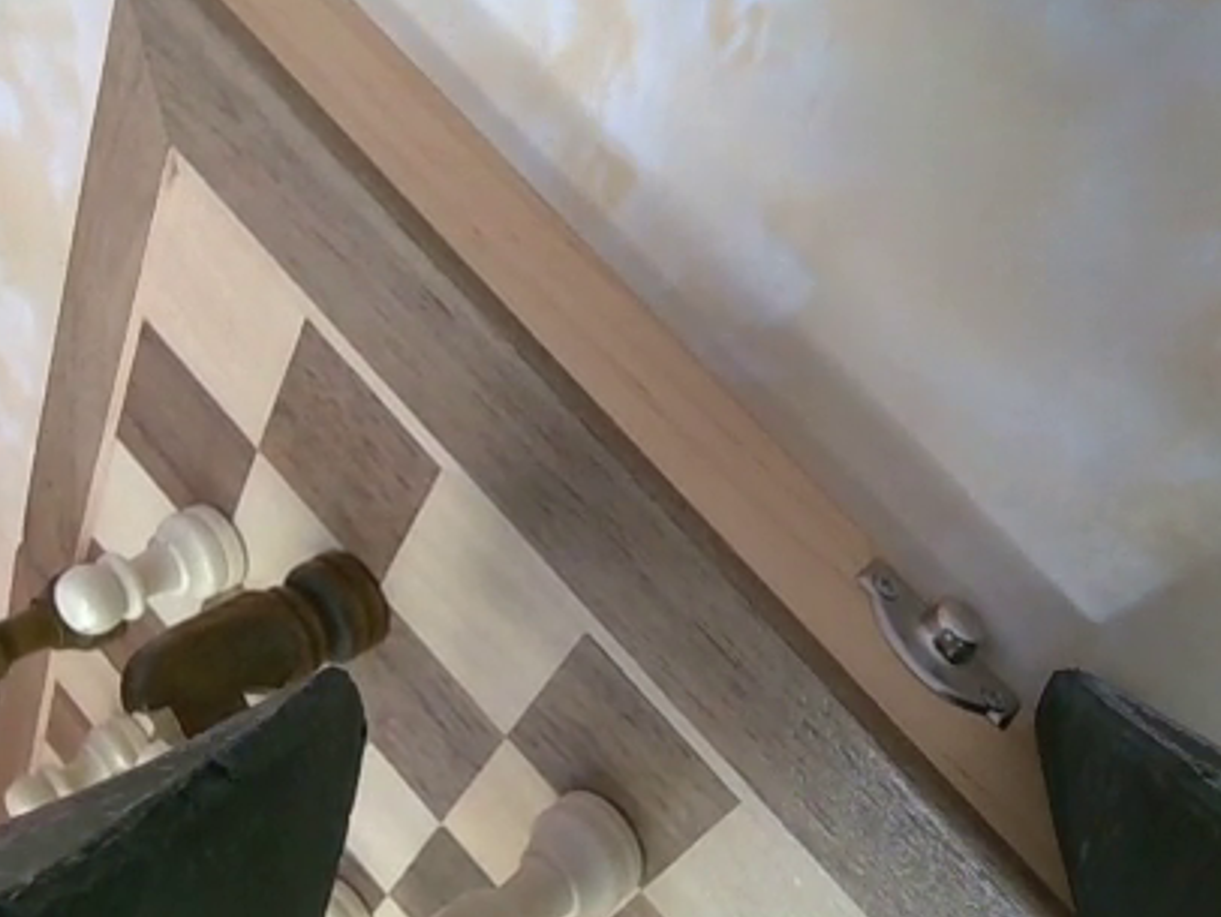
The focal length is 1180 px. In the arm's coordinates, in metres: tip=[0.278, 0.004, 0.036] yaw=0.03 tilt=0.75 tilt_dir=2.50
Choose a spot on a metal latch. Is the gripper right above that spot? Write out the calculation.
Metal latch: pixel (939, 647)
Where the gripper would land: (704, 695)
Offset right in the picture ~ 0.023 m
Offset up in the picture ~ 0.005 m
Picture right, in the arm's axes = (cos(yaw), sin(yaw)) = (cos(0.03), sin(0.03)) = (1.000, 0.030)
Picture up, in the arm's axes = (-sin(yaw), cos(yaw)) = (-0.030, 1.000)
Move = offset right * picture right + offset up * picture up = 0.023 * (1.000, 0.030) + 0.005 * (-0.030, 1.000) = (0.023, 0.006) m
Goal = tip + move = (0.278, 0.004) + (0.023, 0.006) = (0.301, 0.010) m
Length of the move = sqrt(0.023**2 + 0.006**2) = 0.024 m
Lined up (within 0.02 m)? 0.024 >= 0.02, so no
